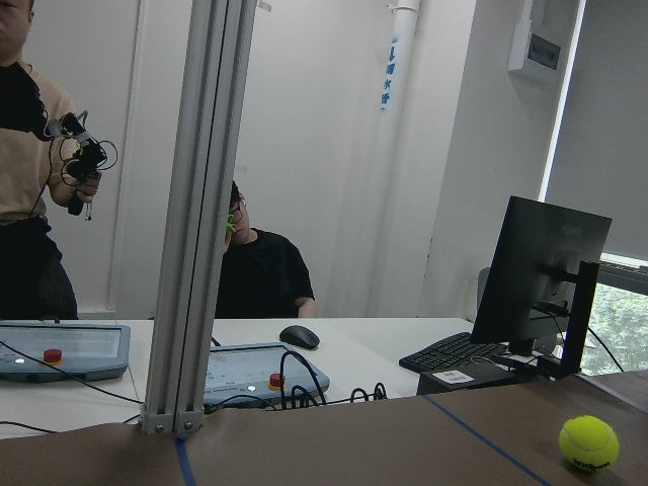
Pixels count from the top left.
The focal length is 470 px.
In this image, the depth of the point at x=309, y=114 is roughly 2.634 meters.
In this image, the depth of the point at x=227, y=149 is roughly 0.516 meters.
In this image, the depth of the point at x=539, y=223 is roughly 1.014 meters.
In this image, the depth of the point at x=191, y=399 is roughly 0.549 meters.
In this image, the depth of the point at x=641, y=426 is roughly 0.776 meters.
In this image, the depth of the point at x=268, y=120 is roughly 2.534 meters.
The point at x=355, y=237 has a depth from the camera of 2.751 meters.
